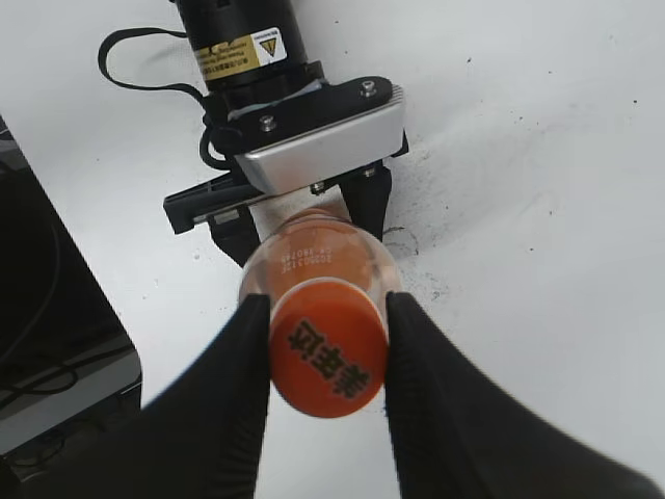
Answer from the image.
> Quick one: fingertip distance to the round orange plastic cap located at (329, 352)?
0.3 in
